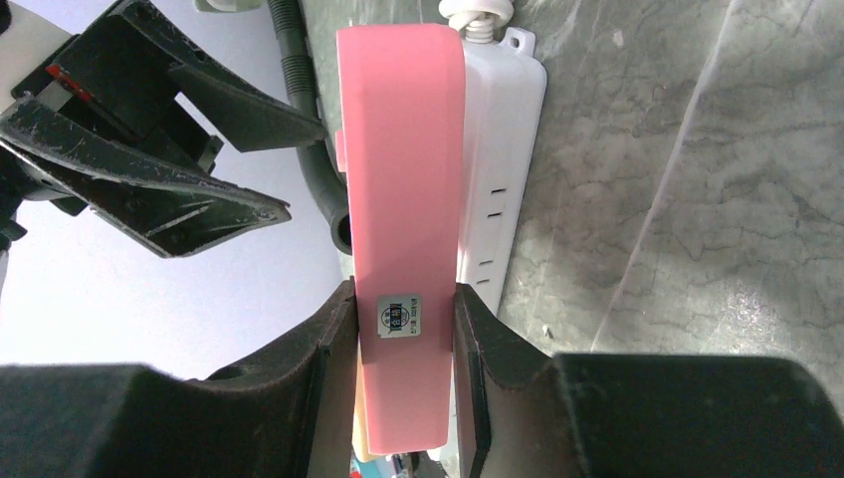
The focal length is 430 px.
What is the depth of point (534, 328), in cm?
22.0
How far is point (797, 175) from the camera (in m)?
0.101
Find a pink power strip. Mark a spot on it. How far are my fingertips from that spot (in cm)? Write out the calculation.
Where the fingertips would meet: at (413, 291), depth ~ 14.9 cm
Pink power strip: at (402, 67), depth ~ 10.2 cm
Forward = object depth - fingertip depth = 10.2 - 14.9 = -4.7 cm
Right of the fingertips ~ -0.1 cm
Down from the fingertips ~ -5.9 cm
Total distance = sqrt(forward**2 + right**2 + down**2) = sqrt((-4.7)**2 + (-0.1)**2 + (-5.9)**2) = 7.5 cm
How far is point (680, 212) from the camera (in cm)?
13.1
